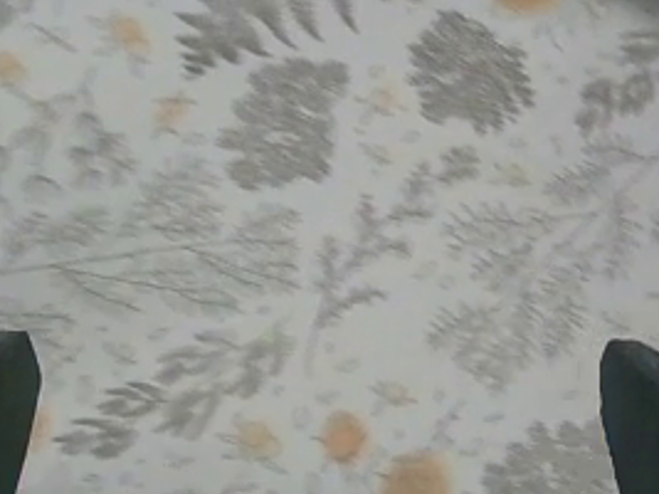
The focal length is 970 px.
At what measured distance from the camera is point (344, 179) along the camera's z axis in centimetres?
44.6

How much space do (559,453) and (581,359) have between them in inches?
1.72

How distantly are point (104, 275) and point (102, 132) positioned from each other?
66mm

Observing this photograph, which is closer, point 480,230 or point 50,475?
point 50,475

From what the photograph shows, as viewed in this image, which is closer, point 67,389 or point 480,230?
point 67,389

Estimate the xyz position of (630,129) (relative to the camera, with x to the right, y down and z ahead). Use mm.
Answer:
(145, -56, 466)

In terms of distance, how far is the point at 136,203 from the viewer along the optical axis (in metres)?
0.43

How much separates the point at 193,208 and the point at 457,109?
0.13 metres

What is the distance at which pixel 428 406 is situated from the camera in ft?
1.41

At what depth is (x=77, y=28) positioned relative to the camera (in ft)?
1.46

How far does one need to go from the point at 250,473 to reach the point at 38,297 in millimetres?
120

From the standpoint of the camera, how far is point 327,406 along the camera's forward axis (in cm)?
42.6

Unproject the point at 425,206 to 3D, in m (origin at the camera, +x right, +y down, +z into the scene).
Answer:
(0.044, -0.019, 0.447)

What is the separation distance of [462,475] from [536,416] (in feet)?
0.14

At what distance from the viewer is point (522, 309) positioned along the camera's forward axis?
443mm

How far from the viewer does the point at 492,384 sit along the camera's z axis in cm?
43.6

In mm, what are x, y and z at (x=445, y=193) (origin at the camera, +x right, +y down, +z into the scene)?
(54, -25, 450)

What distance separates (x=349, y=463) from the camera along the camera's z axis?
42.3 cm

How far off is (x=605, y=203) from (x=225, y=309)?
7.27 inches

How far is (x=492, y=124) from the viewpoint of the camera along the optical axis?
18.04 inches
